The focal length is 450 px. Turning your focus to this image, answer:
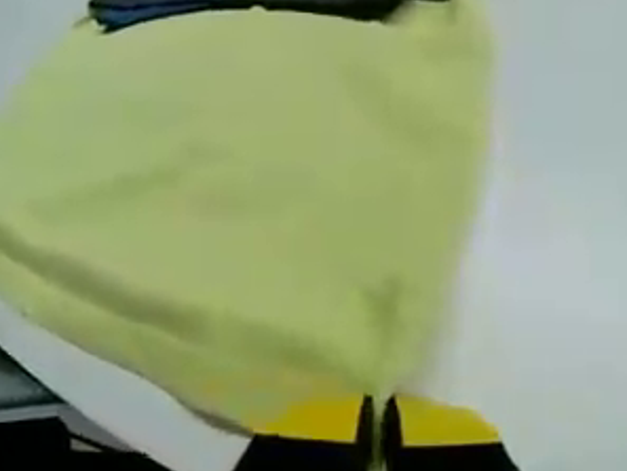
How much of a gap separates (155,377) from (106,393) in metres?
0.027

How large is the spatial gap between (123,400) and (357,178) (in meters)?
0.131

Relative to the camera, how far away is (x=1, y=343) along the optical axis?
7.62 inches

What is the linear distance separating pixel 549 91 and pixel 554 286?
0.295 ft

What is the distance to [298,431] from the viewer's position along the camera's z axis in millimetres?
94

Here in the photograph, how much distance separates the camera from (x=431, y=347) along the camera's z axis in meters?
0.136

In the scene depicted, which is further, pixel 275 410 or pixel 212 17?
pixel 212 17

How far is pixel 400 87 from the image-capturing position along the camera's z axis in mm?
189

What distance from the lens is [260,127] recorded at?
0.202 m

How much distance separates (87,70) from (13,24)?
31.5 centimetres

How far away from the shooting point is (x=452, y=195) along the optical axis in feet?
0.518

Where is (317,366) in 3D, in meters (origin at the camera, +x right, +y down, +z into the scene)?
(0.001, 0.043, 0.142)

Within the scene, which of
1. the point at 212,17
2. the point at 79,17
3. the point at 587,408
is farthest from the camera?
the point at 79,17

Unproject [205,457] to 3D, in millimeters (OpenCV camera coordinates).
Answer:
(-40, 79, 141)

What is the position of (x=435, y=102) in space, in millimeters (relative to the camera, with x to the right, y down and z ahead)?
(52, -57, 179)

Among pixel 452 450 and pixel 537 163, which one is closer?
pixel 452 450

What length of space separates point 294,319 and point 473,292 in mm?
61

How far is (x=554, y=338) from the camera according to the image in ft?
0.410

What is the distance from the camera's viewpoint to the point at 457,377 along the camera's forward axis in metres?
0.130

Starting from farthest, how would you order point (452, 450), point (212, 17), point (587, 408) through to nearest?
point (212, 17)
point (587, 408)
point (452, 450)

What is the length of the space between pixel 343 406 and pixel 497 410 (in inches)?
2.08

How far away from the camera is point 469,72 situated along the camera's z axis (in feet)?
0.596

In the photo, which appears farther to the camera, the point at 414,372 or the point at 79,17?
the point at 79,17
